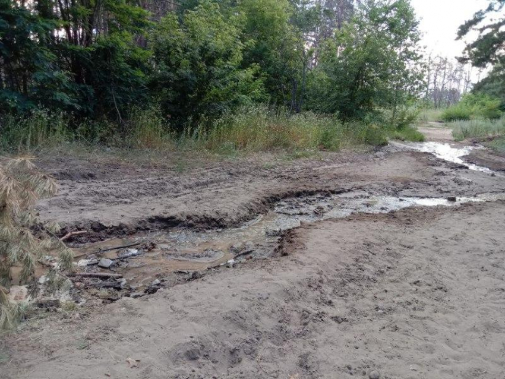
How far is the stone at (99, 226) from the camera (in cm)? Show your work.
Edge pixels: (90, 227), (107, 227)
Actual size ≈ 22.6 cm
Size in the image = 107 − 90 = 17 px
Focal length ≈ 430 px
Distance from the camera = focal length × actual size ÷ size in the image = 430 × 22.6 ÷ 17 = 571.6 cm
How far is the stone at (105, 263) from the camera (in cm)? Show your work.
Edge pixels: (98, 262), (113, 264)
Actual size ≈ 17.5 cm
Size in the image = √((113 − 98)² + (264 − 262)²) = 15 px
Distance from the camera = focal length × actual size ÷ size in the image = 430 × 17.5 ÷ 15 = 501.7 cm
